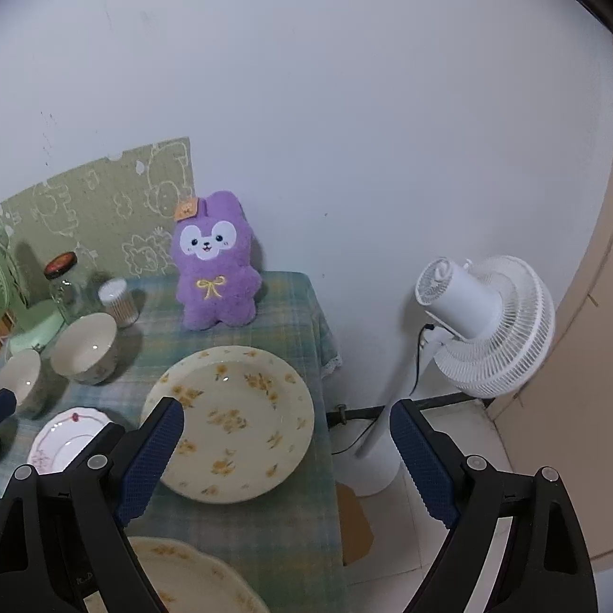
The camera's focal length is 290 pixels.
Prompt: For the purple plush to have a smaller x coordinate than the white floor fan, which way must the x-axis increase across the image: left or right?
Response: right

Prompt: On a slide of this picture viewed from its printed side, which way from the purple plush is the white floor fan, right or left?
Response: right

